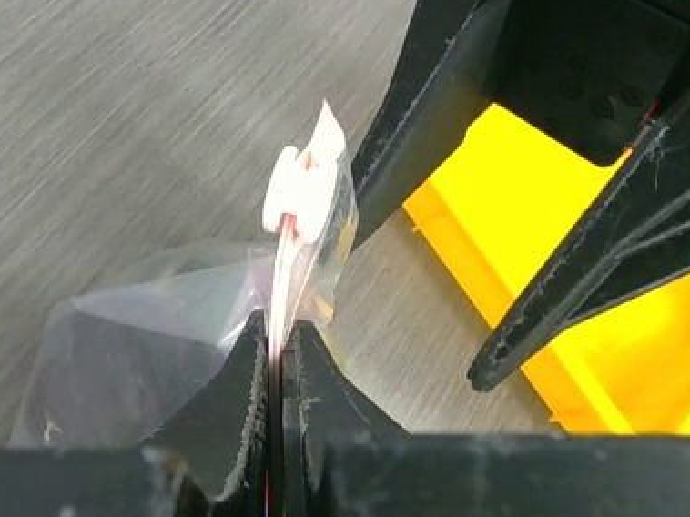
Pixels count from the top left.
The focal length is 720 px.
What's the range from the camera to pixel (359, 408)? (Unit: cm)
Around 9.6 centimeters.

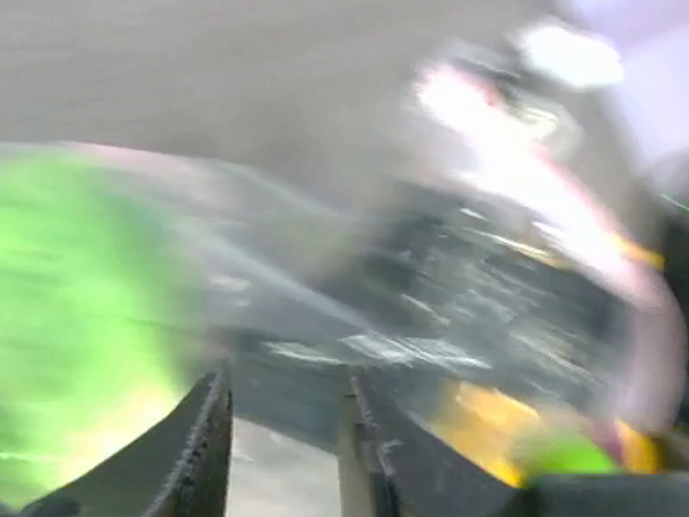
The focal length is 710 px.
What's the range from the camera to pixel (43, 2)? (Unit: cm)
Around 36.1 centimeters.

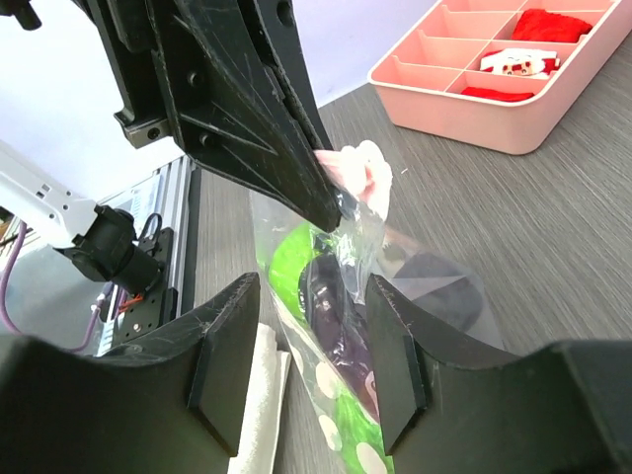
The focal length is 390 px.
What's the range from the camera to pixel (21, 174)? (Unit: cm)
Around 41.7 centimeters.

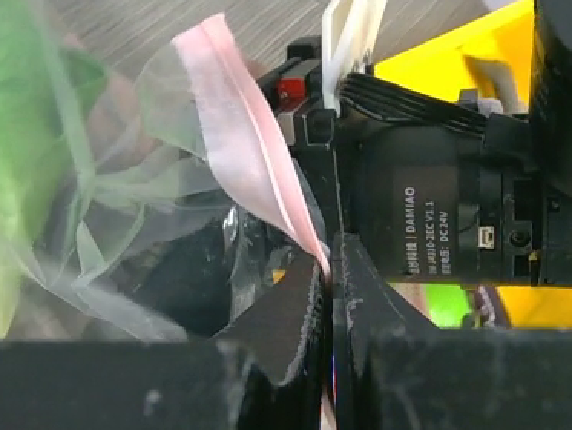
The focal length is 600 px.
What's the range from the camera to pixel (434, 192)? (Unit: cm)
Around 17.3 centimeters.

